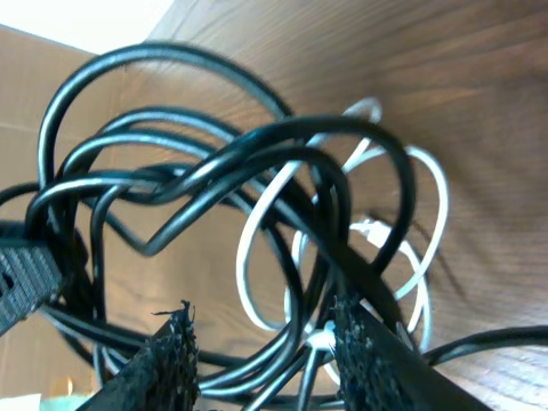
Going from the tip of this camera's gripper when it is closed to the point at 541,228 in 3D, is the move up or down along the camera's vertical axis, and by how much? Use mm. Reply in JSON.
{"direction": "up", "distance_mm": 24}

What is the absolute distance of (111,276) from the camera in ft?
2.588

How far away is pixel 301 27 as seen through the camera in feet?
1.123

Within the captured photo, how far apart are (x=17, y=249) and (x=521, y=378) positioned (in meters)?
0.217

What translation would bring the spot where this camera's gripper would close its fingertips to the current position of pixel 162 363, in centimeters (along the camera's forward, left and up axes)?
(-2.2, 1.7, 0.3)

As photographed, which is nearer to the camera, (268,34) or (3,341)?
(268,34)

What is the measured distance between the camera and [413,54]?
243mm

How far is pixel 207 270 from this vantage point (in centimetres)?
43.9

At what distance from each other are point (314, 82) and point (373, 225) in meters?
0.140

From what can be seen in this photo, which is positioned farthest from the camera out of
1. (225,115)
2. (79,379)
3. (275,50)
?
(79,379)

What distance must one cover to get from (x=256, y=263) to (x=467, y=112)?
8.72 inches

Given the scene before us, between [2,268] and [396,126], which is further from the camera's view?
[396,126]

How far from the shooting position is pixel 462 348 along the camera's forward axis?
0.198 m

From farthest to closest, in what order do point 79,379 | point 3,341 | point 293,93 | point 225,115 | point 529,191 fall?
point 79,379 → point 3,341 → point 225,115 → point 293,93 → point 529,191

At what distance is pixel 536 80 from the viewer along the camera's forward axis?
0.186 meters

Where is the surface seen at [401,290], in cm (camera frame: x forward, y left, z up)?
(23.0, -7.7, -5.2)

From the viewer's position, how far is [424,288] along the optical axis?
0.720ft

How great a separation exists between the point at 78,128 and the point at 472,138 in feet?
2.867

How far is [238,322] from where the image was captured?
0.371 m

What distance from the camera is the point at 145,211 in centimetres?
64.6

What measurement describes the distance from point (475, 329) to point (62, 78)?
0.946m

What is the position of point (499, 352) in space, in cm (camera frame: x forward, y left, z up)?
(18.5, -10.9, -7.1)

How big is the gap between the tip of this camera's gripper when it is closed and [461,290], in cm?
15.1

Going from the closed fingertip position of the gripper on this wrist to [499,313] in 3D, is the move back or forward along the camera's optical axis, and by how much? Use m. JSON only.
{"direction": "forward", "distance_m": 0.092}

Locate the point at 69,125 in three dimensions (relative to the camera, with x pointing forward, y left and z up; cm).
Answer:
(83.9, 48.2, 19.0)

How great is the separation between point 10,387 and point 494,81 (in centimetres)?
98.5

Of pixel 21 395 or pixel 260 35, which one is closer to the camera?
pixel 260 35
